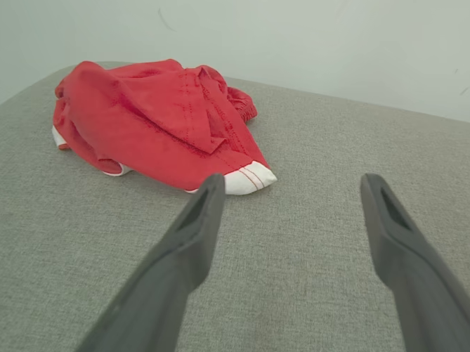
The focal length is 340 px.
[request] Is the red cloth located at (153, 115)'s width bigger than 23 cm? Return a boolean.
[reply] false
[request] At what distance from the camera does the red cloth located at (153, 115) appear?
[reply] I'd estimate 25.4 cm.
